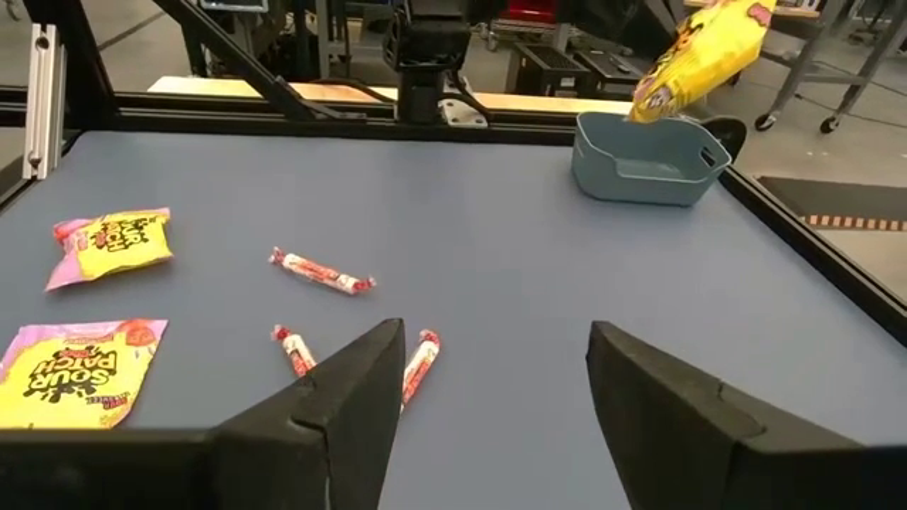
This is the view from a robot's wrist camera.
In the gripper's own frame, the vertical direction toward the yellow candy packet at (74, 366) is down.
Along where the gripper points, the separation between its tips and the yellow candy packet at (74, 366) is 12.6 cm.
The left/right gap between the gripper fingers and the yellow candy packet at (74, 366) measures 23.0 cm to the left.
